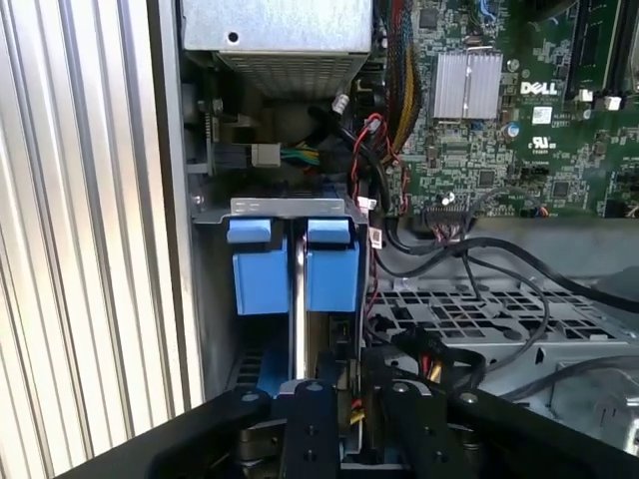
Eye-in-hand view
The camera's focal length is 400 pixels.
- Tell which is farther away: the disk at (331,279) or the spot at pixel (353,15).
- The disk at (331,279).
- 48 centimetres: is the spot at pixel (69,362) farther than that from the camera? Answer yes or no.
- No.
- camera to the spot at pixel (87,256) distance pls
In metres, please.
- Looks like 0.319 metres.
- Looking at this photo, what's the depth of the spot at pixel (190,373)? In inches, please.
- Close to 6.3 inches.
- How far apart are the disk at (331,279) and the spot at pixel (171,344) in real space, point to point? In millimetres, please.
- My estimate is 236 millimetres.
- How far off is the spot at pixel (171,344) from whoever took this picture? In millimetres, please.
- About 342 millimetres from the camera.
